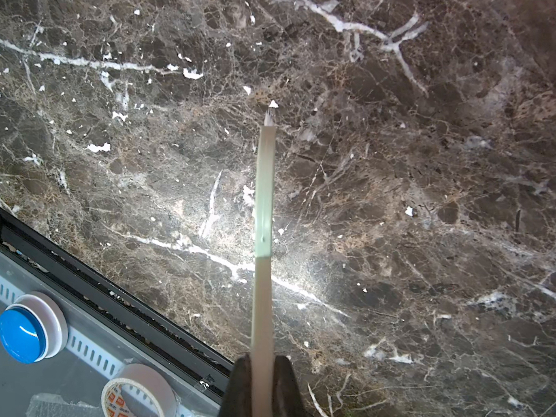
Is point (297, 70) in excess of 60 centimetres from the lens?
No.
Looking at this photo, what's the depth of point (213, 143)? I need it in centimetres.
27.0 centimetres.
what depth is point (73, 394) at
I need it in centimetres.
36.1 centimetres.
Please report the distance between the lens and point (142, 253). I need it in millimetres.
307 millimetres.
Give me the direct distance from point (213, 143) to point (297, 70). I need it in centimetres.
10.0 centimetres.
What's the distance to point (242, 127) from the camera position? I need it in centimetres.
26.2 centimetres.
